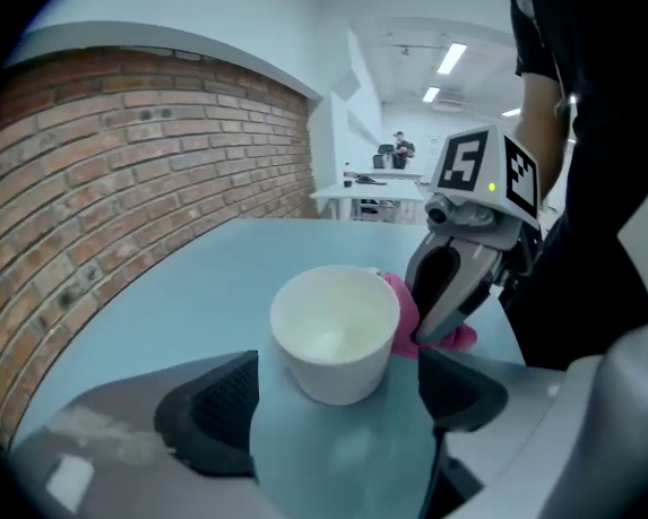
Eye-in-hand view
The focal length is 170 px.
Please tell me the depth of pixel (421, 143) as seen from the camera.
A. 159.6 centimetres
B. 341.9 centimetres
B.
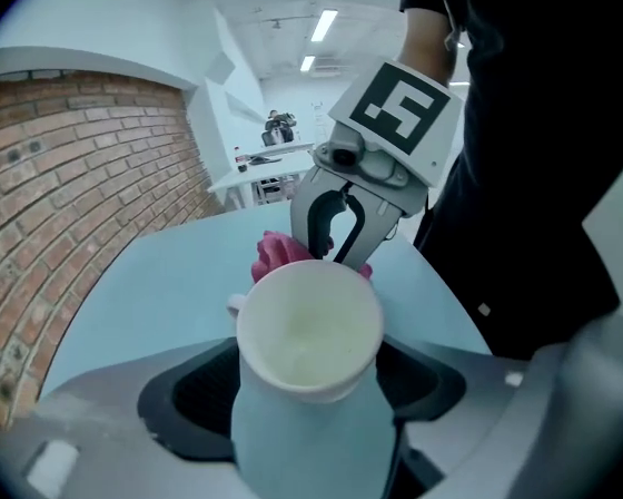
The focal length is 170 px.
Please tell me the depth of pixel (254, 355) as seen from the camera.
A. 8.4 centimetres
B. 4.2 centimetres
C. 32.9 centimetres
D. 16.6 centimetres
A.
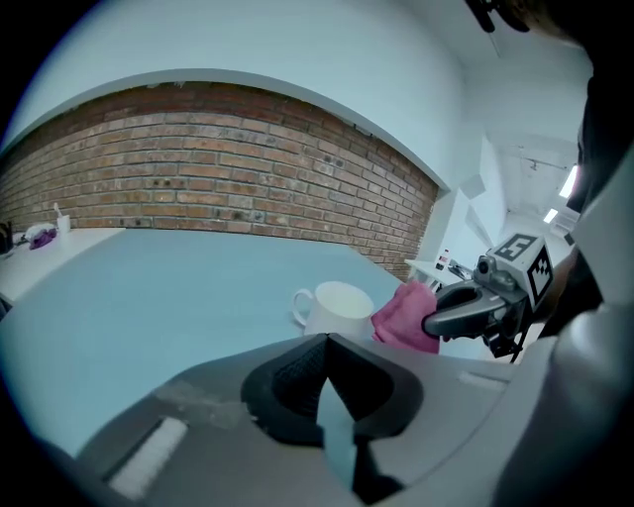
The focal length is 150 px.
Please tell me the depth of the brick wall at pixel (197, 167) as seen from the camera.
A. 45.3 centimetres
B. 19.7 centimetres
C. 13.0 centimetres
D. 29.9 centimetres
A.
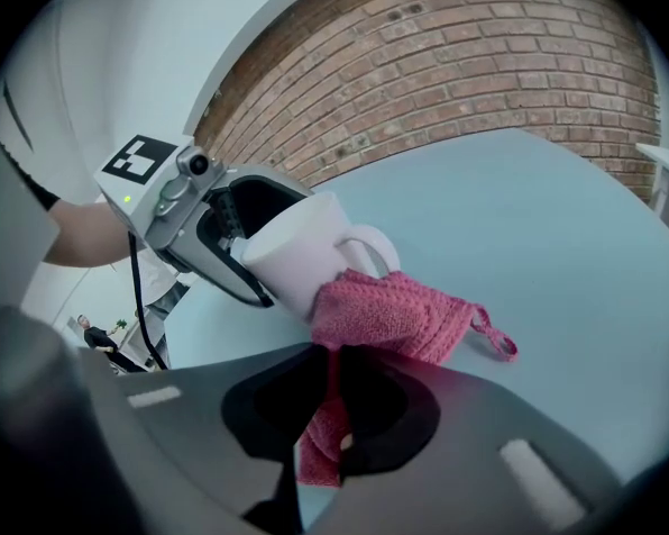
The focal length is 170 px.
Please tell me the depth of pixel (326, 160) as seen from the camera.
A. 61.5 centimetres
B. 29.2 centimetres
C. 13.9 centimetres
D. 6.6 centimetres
A.
